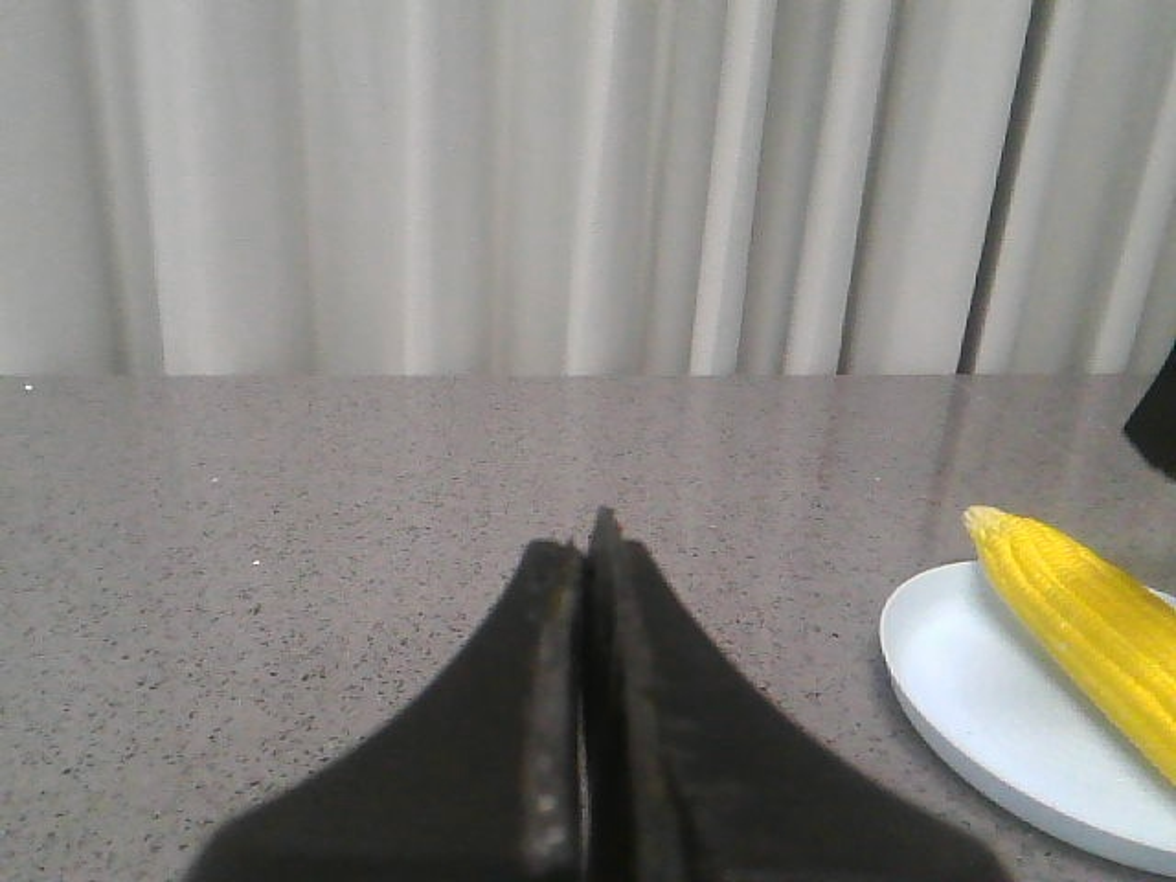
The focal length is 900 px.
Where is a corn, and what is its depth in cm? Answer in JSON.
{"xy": [1088, 610], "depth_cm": 38.0}
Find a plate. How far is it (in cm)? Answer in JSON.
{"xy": [982, 693], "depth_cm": 38.8}
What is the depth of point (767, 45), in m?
0.679
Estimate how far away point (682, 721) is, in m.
0.074
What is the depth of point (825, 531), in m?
0.519
